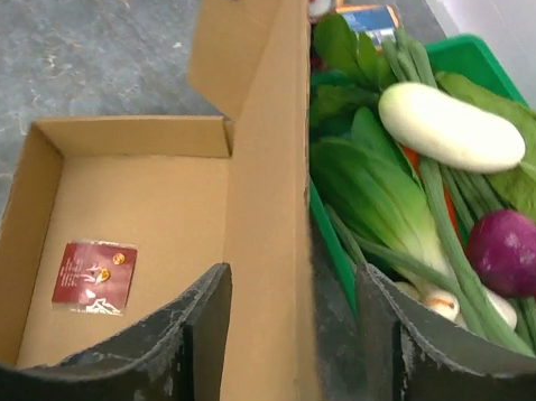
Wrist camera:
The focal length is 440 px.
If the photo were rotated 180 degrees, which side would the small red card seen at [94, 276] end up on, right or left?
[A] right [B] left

[A] right

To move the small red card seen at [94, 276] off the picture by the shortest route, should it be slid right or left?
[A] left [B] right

[A] left

